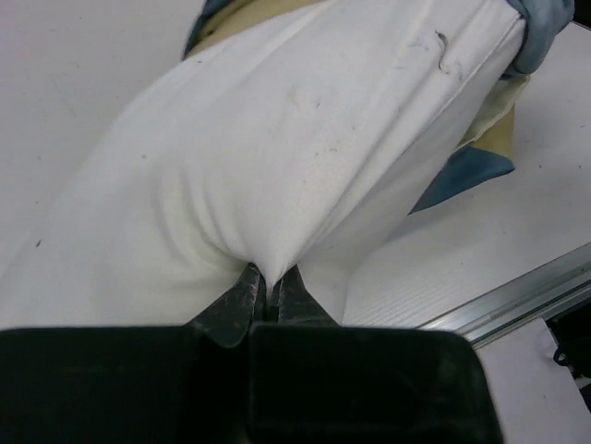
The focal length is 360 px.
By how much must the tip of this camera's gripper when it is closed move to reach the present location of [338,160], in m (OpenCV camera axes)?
(0.026, -0.044, 0.002)

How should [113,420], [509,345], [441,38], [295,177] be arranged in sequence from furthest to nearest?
[509,345] > [441,38] > [295,177] > [113,420]

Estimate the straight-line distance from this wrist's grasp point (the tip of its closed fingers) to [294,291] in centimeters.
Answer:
4.5

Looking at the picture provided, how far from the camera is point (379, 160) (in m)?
0.159

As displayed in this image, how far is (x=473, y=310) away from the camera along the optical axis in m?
0.405

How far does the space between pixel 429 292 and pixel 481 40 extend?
0.284 metres

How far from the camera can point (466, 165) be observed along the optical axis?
29.0 cm

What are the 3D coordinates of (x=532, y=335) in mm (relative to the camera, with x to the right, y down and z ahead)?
(273, 123, 401)

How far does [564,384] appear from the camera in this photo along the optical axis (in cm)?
39.6

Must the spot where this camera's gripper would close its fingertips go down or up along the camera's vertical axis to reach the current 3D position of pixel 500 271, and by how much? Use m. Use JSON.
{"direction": "down", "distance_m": 0.036}

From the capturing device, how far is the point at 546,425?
388 millimetres

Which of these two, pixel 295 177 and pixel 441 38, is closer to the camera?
pixel 295 177

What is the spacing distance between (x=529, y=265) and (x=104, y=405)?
1.599 ft

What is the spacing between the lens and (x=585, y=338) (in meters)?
0.398

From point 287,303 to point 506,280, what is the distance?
0.406 m

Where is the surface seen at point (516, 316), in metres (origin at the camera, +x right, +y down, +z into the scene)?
(0.258, 0.103, 0.405)

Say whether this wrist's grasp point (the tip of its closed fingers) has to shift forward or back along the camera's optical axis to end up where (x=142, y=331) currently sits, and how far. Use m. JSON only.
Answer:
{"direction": "back", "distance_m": 0.114}

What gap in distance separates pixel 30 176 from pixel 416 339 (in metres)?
0.483

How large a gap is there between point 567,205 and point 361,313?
285 millimetres

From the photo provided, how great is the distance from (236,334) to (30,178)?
1.442ft

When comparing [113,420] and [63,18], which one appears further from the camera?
[63,18]

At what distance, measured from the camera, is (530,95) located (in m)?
0.455

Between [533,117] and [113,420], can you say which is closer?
[113,420]

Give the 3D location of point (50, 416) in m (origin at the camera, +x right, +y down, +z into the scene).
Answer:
(-0.020, 0.016, 0.030)

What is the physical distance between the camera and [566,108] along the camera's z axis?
1.490 feet

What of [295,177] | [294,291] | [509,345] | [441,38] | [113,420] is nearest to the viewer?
[113,420]

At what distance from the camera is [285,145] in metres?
0.161
